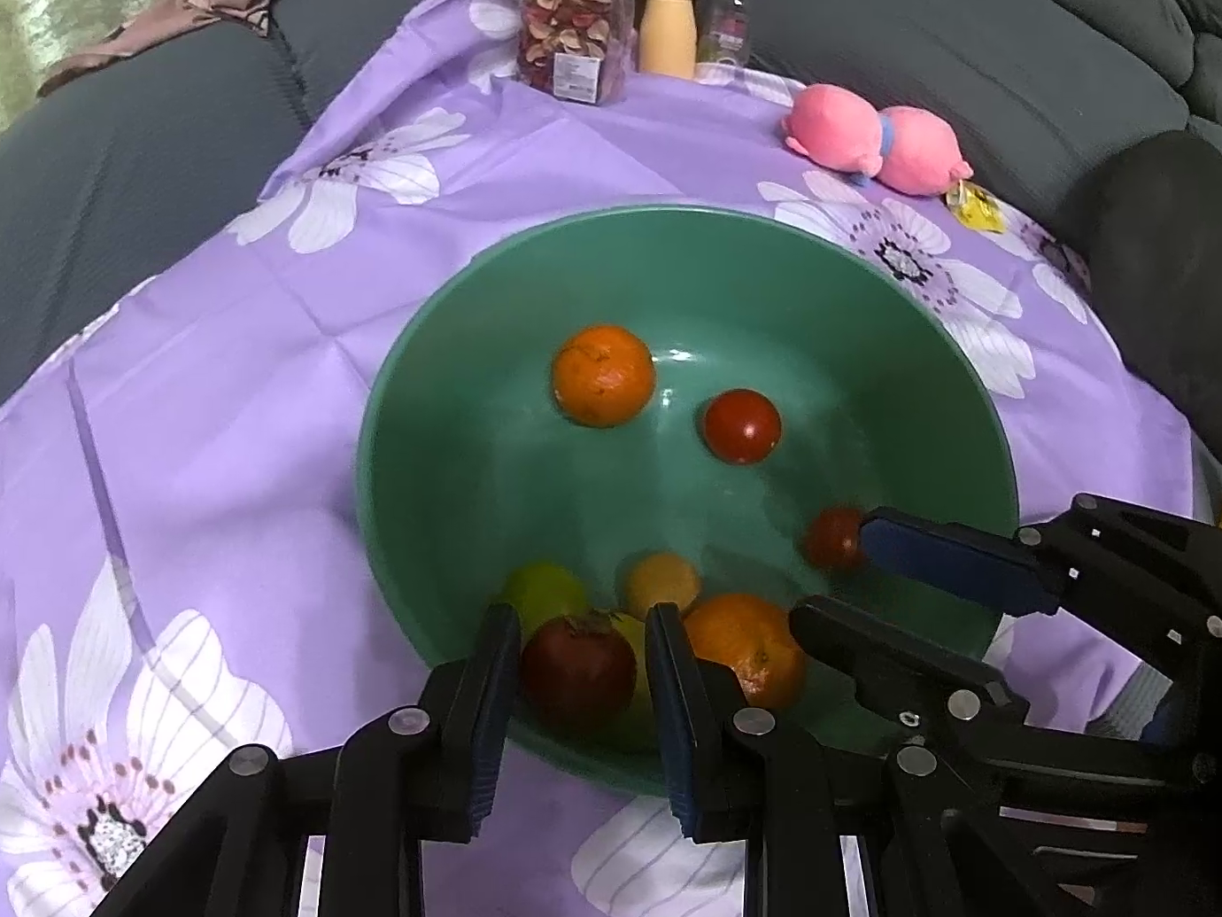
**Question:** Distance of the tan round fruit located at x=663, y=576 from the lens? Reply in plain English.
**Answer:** Estimated at 179 mm.

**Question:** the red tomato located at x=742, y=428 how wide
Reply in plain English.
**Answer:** I'd put it at 31 mm.

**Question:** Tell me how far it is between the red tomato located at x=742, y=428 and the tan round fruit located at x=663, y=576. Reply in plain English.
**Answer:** 69 mm or so.

